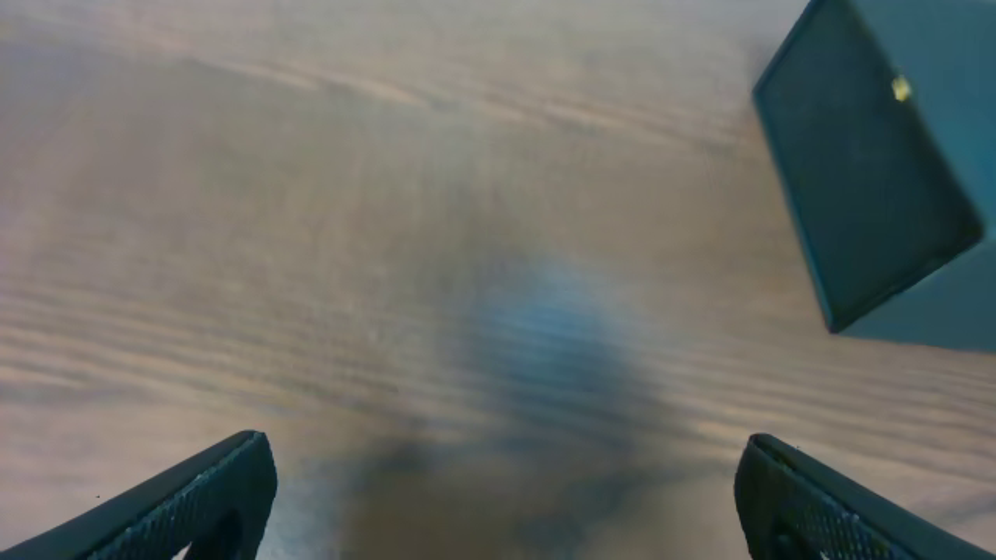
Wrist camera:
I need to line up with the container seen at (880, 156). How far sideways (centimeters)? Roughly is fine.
Best guess: 17cm right.
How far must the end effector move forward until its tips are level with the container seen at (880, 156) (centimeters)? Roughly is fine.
About 15cm, forward only.
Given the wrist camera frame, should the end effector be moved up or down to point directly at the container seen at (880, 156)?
Looks like up.
